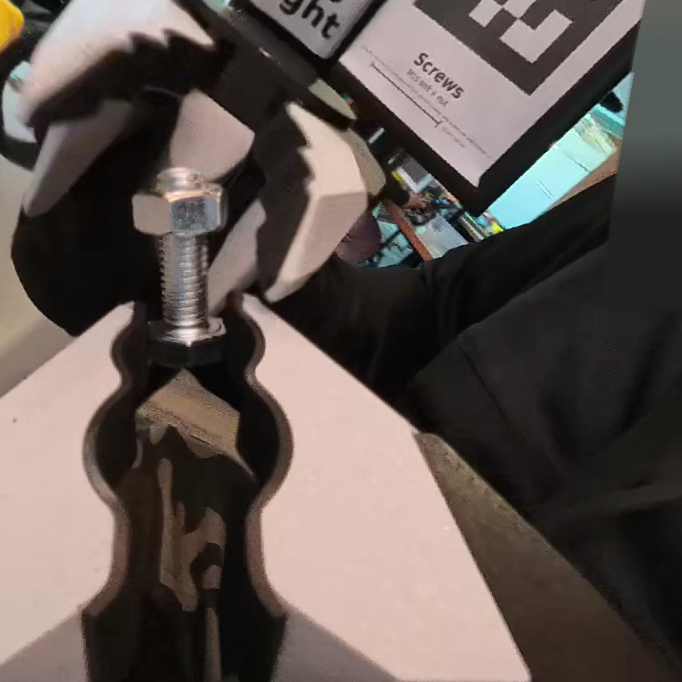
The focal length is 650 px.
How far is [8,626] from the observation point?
2.36 inches

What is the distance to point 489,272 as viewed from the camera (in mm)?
441

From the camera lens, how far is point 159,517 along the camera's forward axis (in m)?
0.354

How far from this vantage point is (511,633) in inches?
2.82

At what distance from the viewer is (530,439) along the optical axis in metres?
0.300

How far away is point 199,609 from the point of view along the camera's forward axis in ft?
1.030
